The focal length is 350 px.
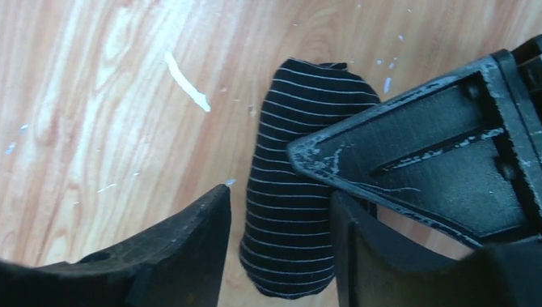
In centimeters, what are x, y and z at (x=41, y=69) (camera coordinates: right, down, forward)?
(-10.5, -3.9, 16.5)

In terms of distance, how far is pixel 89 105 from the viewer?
0.171 m

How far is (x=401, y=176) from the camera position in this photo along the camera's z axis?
13.3cm

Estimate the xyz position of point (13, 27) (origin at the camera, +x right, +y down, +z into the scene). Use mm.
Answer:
(-115, -56, 161)

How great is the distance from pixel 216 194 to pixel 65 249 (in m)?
0.098

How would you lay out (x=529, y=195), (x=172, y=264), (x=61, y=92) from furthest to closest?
(x=61, y=92), (x=529, y=195), (x=172, y=264)

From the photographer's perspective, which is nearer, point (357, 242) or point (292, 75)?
point (357, 242)

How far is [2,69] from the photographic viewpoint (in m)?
0.163

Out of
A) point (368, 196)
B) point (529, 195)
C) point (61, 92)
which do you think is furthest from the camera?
point (61, 92)

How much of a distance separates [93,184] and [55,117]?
0.117 feet

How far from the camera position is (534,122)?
10.2 centimetres

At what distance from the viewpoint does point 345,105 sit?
17.2 centimetres

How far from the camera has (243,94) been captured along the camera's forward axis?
17.9 centimetres

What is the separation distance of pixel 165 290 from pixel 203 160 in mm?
110

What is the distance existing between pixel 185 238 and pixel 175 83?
0.102 m

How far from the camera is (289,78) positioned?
17.4cm

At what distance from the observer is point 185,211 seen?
12.0 cm

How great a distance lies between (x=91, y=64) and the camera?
0.168m

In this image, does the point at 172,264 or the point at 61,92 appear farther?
the point at 61,92

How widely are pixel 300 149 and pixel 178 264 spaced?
0.079 m

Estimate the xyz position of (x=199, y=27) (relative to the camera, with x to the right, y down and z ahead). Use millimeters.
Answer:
(-35, -62, 171)

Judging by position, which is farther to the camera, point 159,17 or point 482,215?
point 159,17

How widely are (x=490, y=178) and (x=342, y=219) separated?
0.060 meters
